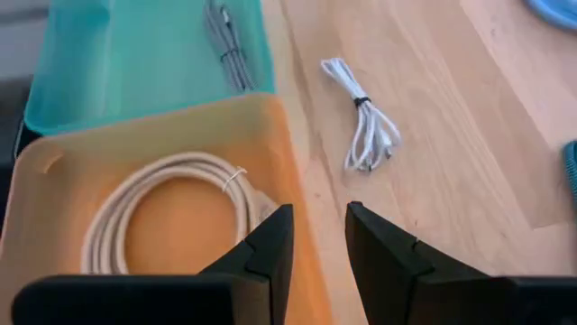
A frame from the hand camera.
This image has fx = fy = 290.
Determine the axial distance between the fingertips and the orange bin @ (54, 171). I need it in metres. Round it. Tell me briefly.
0.12 m forward.
Is the orange bin @ (54, 171) sitting left or right of the fingertips? Tell me briefly.
Confirmed: left.
